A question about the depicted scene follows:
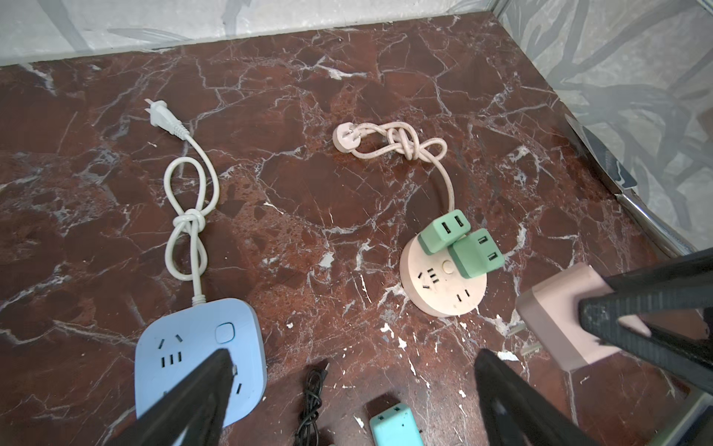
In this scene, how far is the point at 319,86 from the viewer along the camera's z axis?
0.40 metres

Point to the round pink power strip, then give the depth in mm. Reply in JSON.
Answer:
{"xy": [444, 287], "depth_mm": 286}

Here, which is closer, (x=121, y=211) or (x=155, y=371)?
(x=155, y=371)

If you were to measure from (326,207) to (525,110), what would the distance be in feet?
1.41

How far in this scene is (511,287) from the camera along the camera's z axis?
0.34 m

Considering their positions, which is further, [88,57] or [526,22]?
[526,22]

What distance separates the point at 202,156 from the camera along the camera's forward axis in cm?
31.1

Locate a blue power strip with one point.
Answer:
(201, 355)

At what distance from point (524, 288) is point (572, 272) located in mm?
227

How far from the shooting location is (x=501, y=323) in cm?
31.4

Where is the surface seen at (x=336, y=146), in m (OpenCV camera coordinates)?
(-0.025, -0.097, 0.344)

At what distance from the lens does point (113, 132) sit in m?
0.31

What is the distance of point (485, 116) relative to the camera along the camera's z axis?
44.6 centimetres

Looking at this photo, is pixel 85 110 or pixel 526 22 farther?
pixel 526 22

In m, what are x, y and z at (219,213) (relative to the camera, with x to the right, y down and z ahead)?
(-0.161, -0.009, 0.297)

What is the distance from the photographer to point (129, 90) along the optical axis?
333 mm

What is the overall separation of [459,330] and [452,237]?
0.12 meters

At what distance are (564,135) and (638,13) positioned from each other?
203 mm

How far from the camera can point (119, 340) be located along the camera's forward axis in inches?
9.35
